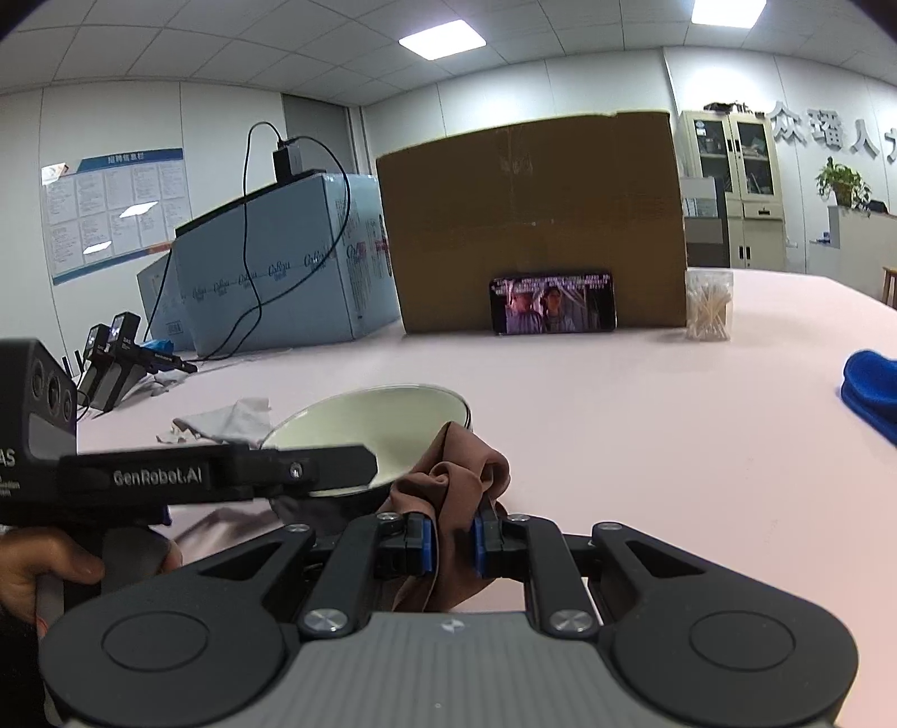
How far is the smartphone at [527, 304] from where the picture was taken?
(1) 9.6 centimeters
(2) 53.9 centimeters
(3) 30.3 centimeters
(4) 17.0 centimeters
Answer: 2
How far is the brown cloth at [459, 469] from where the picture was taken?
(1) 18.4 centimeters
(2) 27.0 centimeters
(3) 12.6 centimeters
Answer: 3
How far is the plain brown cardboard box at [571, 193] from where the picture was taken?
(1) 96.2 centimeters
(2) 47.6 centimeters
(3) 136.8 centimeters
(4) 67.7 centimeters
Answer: 2
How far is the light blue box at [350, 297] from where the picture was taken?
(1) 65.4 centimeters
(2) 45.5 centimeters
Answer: 1
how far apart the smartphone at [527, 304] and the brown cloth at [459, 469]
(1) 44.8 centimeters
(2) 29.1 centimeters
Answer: 1
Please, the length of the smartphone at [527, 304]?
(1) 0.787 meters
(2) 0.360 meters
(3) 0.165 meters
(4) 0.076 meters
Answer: 3
